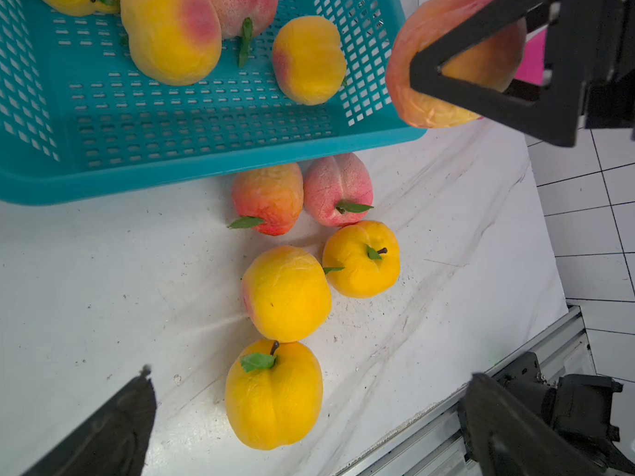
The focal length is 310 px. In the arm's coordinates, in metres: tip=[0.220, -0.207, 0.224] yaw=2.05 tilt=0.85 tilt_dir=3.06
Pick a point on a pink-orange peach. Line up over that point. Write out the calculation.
Pink-orange peach: at (487, 65)
Going straight down, the gripper lands at: (177, 322)
Error right in the image ≈ 0.087 m
Error up in the image ≈ 0.120 m
Image right, in the arm's axes = (cos(yaw), sin(yaw)) = (cos(2.05), sin(2.05)) = (-0.461, 0.887)
Image up, in the arm's axes = (-sin(yaw), cos(yaw)) = (-0.887, -0.461)
Move = error right * image right + error up * image up = 0.087 * (-0.461, 0.887) + 0.120 * (-0.887, -0.461) = (-0.147, 0.022) m
New position = tip + move = (0.220, -0.207) + (-0.147, 0.022) = (0.073, -0.185) m
Distance to move = sqrt((-0.147)^2 + 0.022^2) = 0.149 m
Lined up before moving (within 0.02 m)? 0.149 >= 0.02, so no
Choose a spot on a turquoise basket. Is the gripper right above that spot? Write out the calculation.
Turquoise basket: at (58, 125)
Going straight down, the gripper lands at: (177, 322)
Error right in the image ≈ -0.100 m
Error up in the image ≈ 0.143 m
Image right, in the arm's axes = (cos(yaw), sin(yaw)) = (cos(2.05), sin(2.05)) = (-0.461, 0.887)
Image up, in the arm's axes = (-sin(yaw), cos(yaw)) = (-0.887, -0.461)
Move = error right * image right + error up * image up = -0.100 * (-0.461, 0.887) + 0.143 * (-0.887, -0.461) = (-0.081, -0.155) m
New position = tip + move = (0.220, -0.207) + (-0.081, -0.155) = (0.139, -0.362) m
Distance to move = sqrt((-0.081)^2 + (-0.155)^2) = 0.175 m
Lined up (within 0.02 m)? 0.175 >= 0.02, so no
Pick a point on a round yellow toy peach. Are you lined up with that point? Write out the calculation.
Round yellow toy peach: at (169, 17)
Going straight down, the gripper lands at: (177, 322)
Error right in the image ≈ -0.034 m
Error up in the image ≈ 0.212 m
Image right, in the arm's axes = (cos(yaw), sin(yaw)) = (cos(2.05), sin(2.05)) = (-0.461, 0.887)
Image up, in the arm's axes = (-sin(yaw), cos(yaw)) = (-0.887, -0.461)
Move = error right * image right + error up * image up = -0.034 * (-0.461, 0.887) + 0.212 * (-0.887, -0.461) = (-0.172, -0.128) m
New position = tip + move = (0.220, -0.207) + (-0.172, -0.128) = (0.048, -0.335) m
Distance to move = sqrt((-0.172)^2 + (-0.128)^2) = 0.214 m
Lined up (within 0.02 m)? 0.214 >= 0.02, so no
